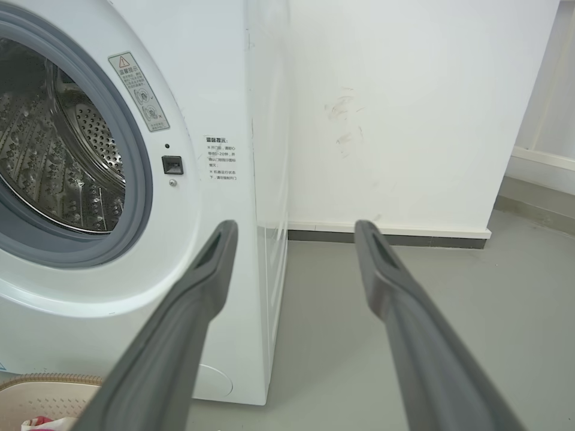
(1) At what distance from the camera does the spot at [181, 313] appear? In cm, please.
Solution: Maybe 8 cm.
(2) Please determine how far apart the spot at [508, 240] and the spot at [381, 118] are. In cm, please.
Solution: That's roughly 68 cm.
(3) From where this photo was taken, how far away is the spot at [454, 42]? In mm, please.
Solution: 750 mm, roughly.
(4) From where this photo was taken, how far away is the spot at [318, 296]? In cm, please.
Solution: It's 83 cm away.
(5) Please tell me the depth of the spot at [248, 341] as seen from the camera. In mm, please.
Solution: Somewhere near 459 mm.
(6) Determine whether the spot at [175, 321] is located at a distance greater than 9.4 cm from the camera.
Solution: no
